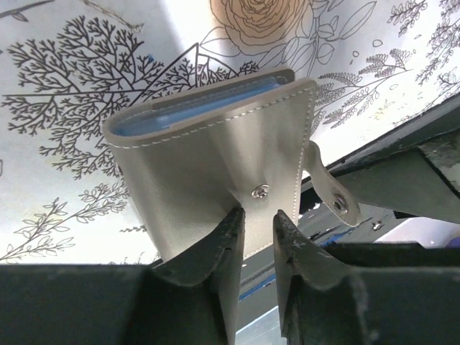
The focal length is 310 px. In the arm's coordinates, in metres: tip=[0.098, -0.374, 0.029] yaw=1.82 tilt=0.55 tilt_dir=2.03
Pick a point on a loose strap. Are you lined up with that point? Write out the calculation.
Loose strap: at (328, 190)
Spot straight below the gripper: (254, 212)
Gap right in the image: about 0.032 m
Gap up in the image: about 0.012 m
Image right, in the arm's axes = (cos(yaw), sin(yaw)) = (cos(1.82), sin(1.82)) = (-0.247, 0.969)
Image up, in the arm's axes = (-sin(yaw), cos(yaw)) = (-0.969, -0.247)
Move = gap right * image right + gap up * image up = 0.032 * (-0.247, 0.969) + 0.012 * (-0.969, -0.247) = (-0.020, 0.028) m
Goal = tip + move = (0.098, -0.374) + (-0.020, 0.028) = (0.078, -0.346) m
Length of the move = sqrt((-0.020)^2 + 0.028^2) = 0.034 m
Lined up (within 0.02 m)? 0.034 >= 0.02, so no
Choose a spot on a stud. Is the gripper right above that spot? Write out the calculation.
Stud: at (262, 190)
Spot straight below the gripper: (254, 212)
Gap right in the image: about 0.004 m
Gap up in the image: about 0.013 m
Image right, in the arm's axes = (cos(yaw), sin(yaw)) = (cos(1.82), sin(1.82)) = (-0.247, 0.969)
Image up, in the arm's axes = (-sin(yaw), cos(yaw)) = (-0.969, -0.247)
Move = gap right * image right + gap up * image up = 0.004 * (-0.247, 0.969) + 0.013 * (-0.969, -0.247) = (-0.014, 0.001) m
Goal = tip + move = (0.098, -0.374) + (-0.014, 0.001) = (0.084, -0.373) m
Length of the move = sqrt((-0.014)^2 + 0.001^2) = 0.014 m
Lined up (within 0.02 m)? 0.014 < 0.02, so yes
